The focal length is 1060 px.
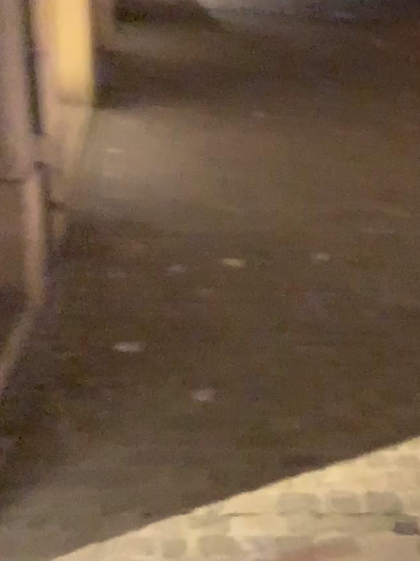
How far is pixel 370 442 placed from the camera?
2.85 meters

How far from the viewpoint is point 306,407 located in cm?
305

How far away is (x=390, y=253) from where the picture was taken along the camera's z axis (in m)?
4.47

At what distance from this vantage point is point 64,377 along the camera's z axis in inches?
127

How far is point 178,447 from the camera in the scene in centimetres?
281

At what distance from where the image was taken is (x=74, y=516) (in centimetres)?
248

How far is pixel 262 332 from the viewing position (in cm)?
359
